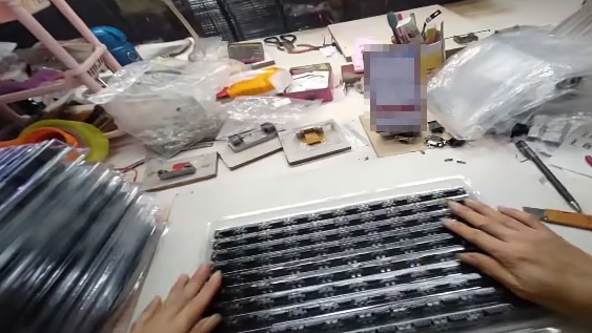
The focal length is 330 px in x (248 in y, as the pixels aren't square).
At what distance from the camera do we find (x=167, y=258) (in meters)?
0.432

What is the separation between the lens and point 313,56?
2.974 feet

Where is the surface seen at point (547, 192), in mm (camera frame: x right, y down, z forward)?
(307, 42, 364)

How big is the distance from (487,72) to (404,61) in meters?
0.142

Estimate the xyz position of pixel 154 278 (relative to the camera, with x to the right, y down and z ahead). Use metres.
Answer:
(-0.160, 0.171, 0.413)

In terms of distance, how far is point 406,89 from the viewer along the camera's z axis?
467 millimetres

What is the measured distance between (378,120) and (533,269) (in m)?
0.316

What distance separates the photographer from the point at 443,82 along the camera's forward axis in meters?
0.546

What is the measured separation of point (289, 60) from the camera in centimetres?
90.6

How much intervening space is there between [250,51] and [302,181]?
2.305ft

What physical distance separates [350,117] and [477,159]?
24.7 centimetres

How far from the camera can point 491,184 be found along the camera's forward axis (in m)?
0.390

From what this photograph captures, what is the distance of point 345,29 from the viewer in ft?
3.060

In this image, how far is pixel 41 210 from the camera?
341 mm

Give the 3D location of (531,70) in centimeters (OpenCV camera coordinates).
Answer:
(32.8, -18.0, 41.1)

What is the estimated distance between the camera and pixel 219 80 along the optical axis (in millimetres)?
659
